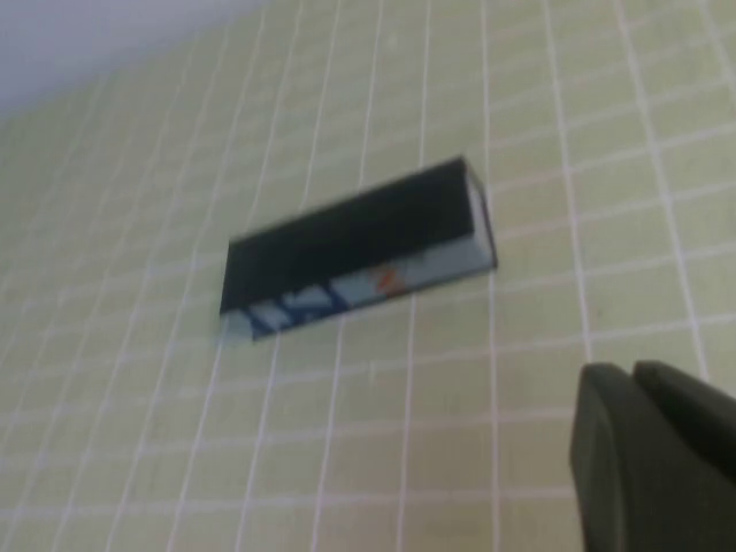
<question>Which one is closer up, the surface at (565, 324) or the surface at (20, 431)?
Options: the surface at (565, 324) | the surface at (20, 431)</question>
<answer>the surface at (565, 324)</answer>
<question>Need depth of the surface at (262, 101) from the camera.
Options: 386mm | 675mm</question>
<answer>675mm</answer>
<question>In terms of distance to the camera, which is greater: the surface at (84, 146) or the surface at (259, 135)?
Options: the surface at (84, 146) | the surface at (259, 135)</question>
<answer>the surface at (84, 146)</answer>
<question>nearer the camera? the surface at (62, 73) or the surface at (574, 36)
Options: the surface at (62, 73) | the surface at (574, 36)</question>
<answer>the surface at (574, 36)</answer>
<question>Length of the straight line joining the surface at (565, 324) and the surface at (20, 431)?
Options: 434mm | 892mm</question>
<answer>434mm</answer>
